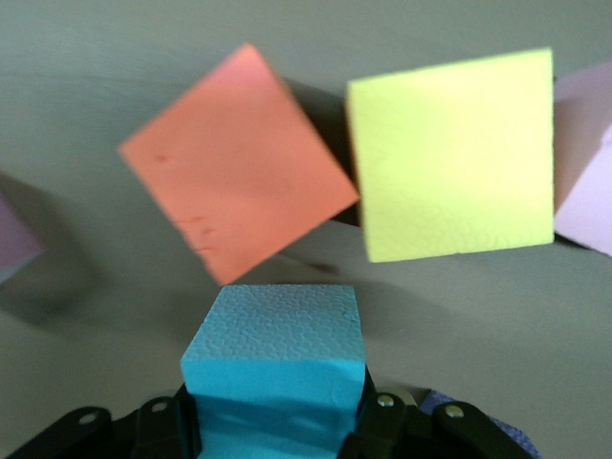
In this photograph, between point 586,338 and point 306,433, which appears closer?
point 306,433

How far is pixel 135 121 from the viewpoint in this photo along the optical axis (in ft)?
0.60

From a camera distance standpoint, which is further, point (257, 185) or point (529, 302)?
point (529, 302)

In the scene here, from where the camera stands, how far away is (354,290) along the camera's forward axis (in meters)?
0.19

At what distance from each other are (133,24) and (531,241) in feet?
0.63

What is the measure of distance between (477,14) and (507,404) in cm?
19.4

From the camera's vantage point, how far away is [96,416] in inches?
4.17

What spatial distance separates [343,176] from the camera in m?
0.12

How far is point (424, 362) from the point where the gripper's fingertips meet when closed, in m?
0.08

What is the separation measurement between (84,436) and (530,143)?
14.9 cm

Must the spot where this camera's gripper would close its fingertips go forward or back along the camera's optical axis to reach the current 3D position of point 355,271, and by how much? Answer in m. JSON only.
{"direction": "forward", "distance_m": 0.026}

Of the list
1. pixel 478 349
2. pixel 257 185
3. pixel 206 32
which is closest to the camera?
pixel 257 185

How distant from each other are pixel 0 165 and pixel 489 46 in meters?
0.25

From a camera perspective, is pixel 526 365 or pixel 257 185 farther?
pixel 526 365

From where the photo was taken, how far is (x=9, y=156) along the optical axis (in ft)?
0.64

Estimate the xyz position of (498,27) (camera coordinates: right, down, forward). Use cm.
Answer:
(8.2, -8.8, 15.8)

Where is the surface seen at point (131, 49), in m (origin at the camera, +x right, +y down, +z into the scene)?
(-0.085, -0.087, 0.176)

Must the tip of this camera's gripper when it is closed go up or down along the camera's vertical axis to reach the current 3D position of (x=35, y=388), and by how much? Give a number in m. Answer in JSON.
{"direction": "down", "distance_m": 0.038}

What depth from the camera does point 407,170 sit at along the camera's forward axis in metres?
0.12

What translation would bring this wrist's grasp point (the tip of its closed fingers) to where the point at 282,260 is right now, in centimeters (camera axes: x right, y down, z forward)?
(-0.3, -4.4, 2.9)

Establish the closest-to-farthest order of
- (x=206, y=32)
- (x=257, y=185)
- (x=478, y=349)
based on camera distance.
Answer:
(x=257, y=185) → (x=206, y=32) → (x=478, y=349)

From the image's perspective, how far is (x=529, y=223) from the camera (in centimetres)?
11.4

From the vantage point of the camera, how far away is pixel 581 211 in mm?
117

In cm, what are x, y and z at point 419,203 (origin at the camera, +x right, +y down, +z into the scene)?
(3.5, -0.9, 11.7)

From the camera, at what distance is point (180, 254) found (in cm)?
19.8

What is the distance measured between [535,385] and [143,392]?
220 mm

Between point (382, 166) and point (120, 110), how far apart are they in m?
0.14
